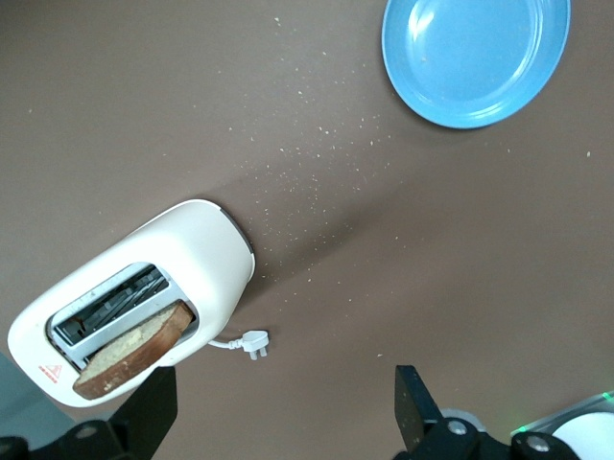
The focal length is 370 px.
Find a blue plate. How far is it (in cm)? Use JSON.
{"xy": [467, 61], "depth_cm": 42.3}
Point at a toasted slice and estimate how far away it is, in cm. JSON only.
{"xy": [139, 347], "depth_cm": 30.0}
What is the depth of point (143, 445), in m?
0.121
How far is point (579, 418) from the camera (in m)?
0.553
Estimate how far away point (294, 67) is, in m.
0.434
